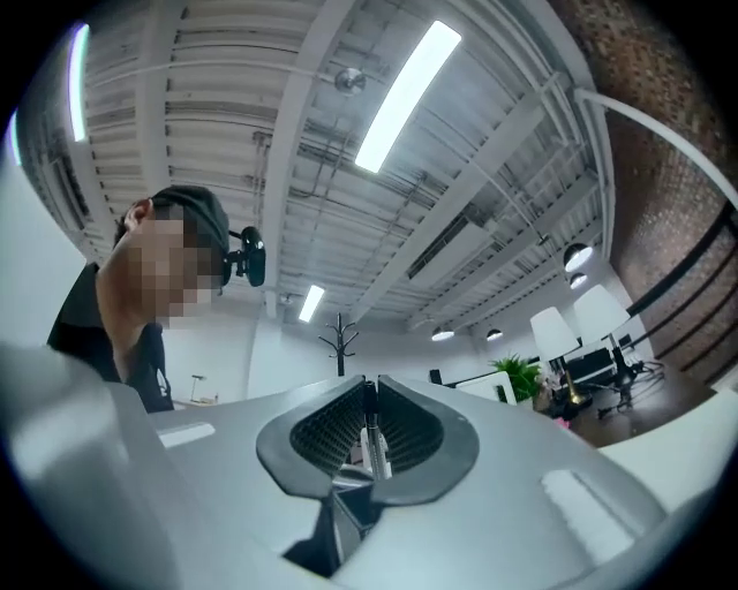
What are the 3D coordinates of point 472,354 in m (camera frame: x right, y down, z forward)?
(3.433, 2.101, 5.259)

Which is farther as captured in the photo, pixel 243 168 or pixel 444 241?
pixel 444 241

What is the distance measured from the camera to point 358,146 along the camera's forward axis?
60.40 inches

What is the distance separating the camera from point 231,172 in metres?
1.470

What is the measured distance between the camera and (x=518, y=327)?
4.296 metres

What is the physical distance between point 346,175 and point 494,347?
6.049 m

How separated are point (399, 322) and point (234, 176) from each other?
15.827 ft

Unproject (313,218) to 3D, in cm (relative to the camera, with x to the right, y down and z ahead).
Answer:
(-79.1, -101.9, 223.0)

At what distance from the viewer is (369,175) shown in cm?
182.6

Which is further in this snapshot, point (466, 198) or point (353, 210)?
point (353, 210)

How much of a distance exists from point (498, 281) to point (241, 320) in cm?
631.4

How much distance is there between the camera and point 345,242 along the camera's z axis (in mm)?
2660

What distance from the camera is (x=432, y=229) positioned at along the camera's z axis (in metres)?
2.282

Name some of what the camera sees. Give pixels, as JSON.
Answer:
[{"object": "pen", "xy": [370, 436]}]

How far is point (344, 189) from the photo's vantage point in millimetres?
1943

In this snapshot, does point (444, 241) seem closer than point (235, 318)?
Yes

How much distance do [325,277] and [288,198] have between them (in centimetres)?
163.7

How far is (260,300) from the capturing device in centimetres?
371.1
